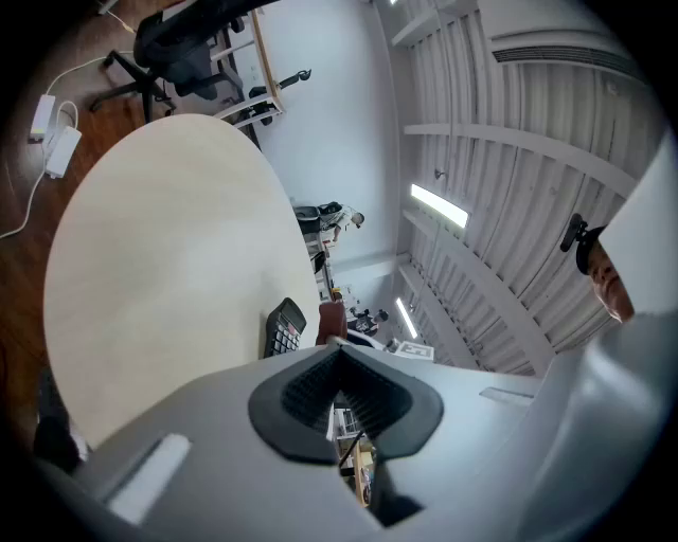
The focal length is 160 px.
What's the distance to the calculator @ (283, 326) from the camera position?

28.6cm.

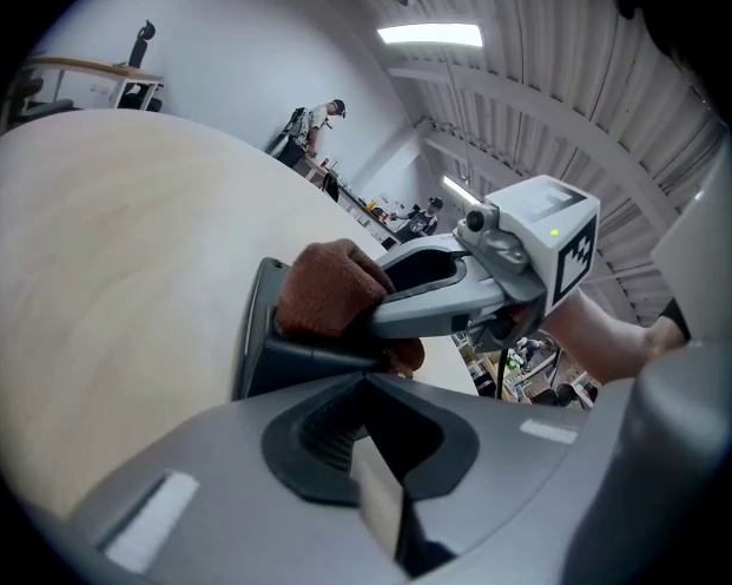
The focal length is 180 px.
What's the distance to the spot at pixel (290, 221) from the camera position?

25.7cm.

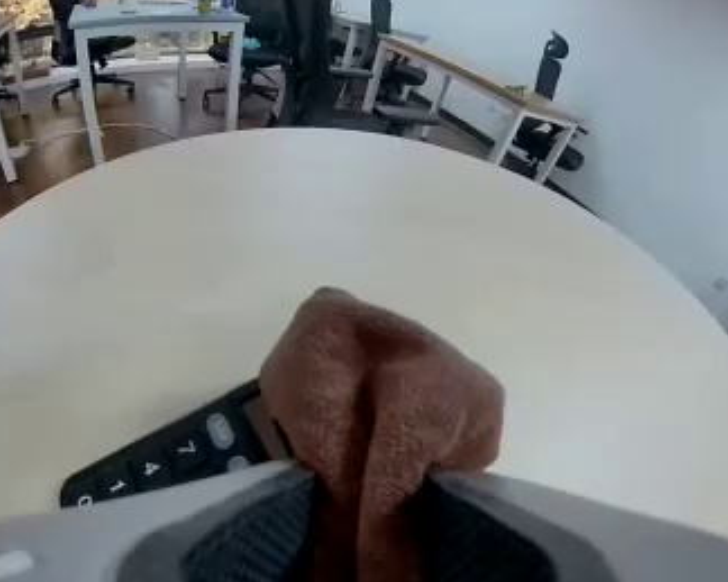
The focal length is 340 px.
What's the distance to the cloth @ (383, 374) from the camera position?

9.7cm.

